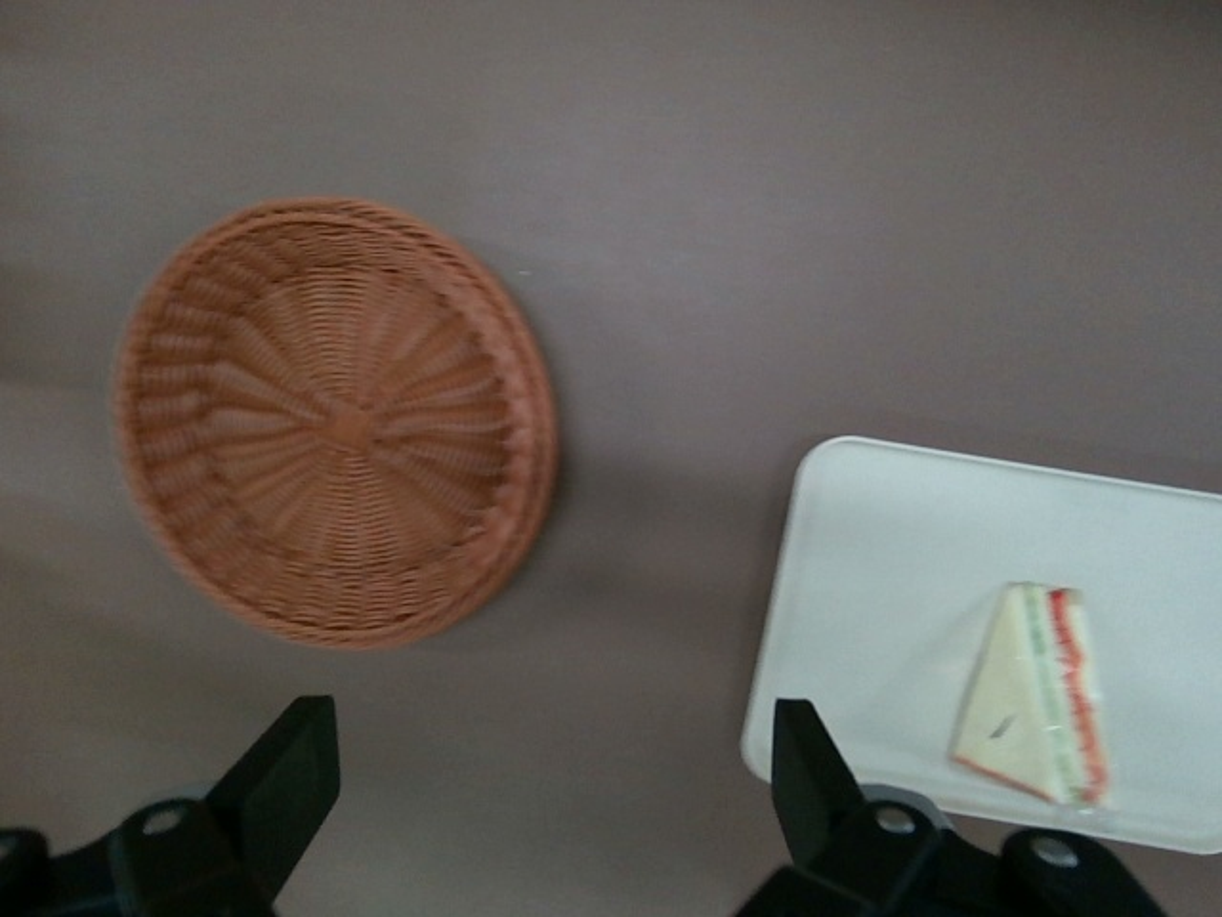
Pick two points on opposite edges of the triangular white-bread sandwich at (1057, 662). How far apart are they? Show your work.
True size ≈ 14.8 cm
Edge pixels: (1024, 790), (1076, 592)
Size in pixels = √((1076 − 1024)² + (790 − 592)²) = 205 px
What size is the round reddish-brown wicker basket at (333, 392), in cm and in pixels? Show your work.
True size ≈ 28.7 cm
Edge pixels: (210, 232), (464, 613)
Size in pixels = √((464 − 210)² + (613 − 232)²) = 458 px
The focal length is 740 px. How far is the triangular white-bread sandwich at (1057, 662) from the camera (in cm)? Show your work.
Distance = focal length × true size ÷ size in pixels = 740 × 14.8 ÷ 205 = 53.4 cm
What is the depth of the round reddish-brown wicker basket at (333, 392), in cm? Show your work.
Distance = focal length × true size ÷ size in pixels = 740 × 28.7 ÷ 458 = 46.4 cm
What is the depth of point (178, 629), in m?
0.567
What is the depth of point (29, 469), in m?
0.551
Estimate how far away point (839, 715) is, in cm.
54.7
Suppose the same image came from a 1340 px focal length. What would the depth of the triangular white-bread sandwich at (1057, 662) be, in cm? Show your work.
Distance = focal length × true size ÷ size in pixels = 1340 × 14.8 ÷ 205 = 96.7 cm
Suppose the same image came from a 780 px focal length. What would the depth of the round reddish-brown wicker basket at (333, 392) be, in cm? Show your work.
Distance = focal length × true size ÷ size in pixels = 780 × 28.7 ÷ 458 = 48.9 cm
